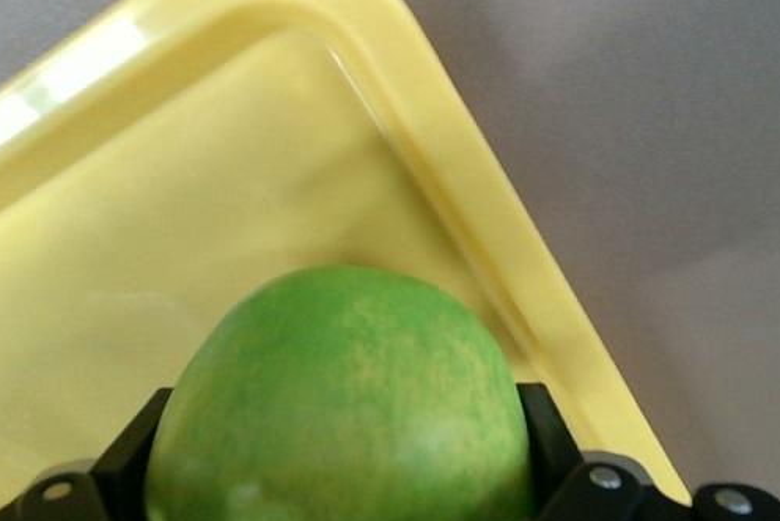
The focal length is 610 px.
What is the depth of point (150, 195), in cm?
17.0
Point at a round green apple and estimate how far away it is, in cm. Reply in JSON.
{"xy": [345, 419], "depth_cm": 10.7}
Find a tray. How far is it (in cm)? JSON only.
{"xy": [257, 120], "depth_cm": 16.1}
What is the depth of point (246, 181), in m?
0.168
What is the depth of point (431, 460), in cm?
10.6
